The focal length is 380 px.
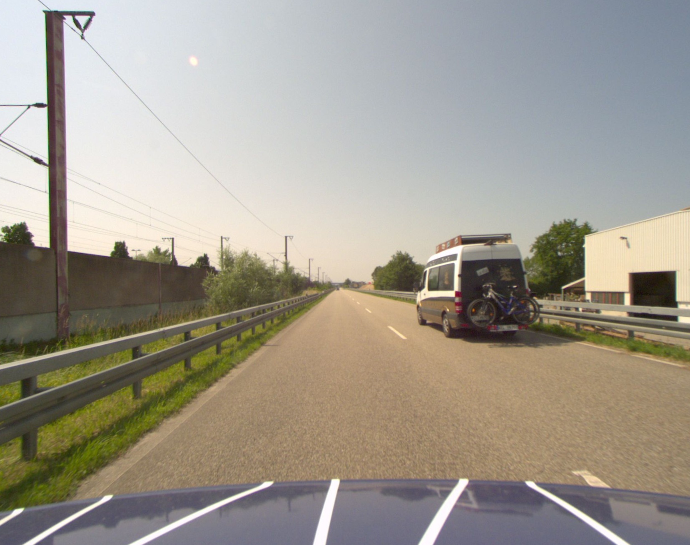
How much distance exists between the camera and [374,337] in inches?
473

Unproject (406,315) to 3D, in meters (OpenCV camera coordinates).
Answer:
(3.15, 2.25, 19.51)

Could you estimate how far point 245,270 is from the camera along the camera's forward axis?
2328cm

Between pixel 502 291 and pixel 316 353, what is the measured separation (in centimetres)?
464

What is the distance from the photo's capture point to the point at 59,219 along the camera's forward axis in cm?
1321

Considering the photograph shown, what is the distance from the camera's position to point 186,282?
2426cm

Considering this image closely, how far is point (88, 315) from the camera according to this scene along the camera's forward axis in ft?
47.8

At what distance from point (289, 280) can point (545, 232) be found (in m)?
46.9

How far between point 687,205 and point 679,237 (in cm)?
271

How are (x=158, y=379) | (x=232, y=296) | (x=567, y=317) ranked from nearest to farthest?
(x=158, y=379) < (x=567, y=317) < (x=232, y=296)

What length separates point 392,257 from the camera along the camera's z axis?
227 feet

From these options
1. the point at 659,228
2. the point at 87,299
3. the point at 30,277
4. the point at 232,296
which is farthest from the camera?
the point at 659,228

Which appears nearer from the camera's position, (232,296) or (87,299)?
(87,299)

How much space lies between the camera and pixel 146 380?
17.1ft

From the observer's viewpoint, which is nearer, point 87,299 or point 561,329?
point 561,329

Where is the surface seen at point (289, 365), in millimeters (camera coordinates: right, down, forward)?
(-1230, 2059, 8243)

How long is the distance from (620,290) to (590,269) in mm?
4334

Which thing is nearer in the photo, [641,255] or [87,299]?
[87,299]

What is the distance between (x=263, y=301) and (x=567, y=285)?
19.3 m

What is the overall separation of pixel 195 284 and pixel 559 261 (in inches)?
905

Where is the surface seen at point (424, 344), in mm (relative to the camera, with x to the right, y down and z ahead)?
(2168, 1982, 10306)

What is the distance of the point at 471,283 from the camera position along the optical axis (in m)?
8.78

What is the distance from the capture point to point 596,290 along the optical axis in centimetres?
3952
